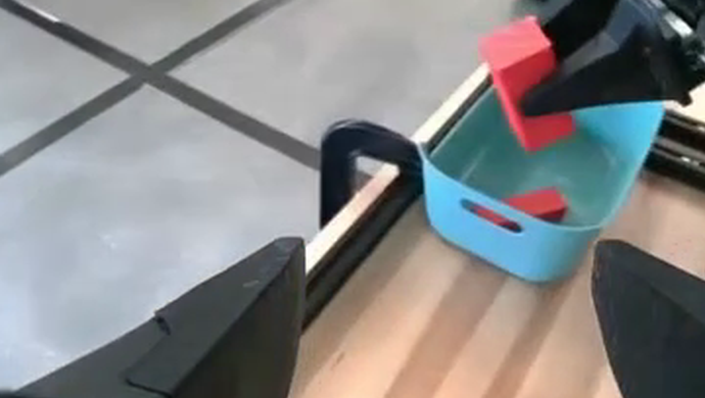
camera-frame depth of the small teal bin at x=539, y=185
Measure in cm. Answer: 53 centimeters.
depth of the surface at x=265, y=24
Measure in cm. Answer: 231 centimeters.
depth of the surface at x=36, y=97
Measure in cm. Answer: 200 centimeters.
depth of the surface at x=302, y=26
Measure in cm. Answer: 231 centimeters.
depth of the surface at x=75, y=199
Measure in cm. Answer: 170 centimeters.
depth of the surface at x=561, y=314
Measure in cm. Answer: 45 centimeters.
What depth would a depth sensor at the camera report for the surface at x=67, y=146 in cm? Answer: 184 centimeters.
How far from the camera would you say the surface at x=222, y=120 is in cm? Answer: 193 centimeters.
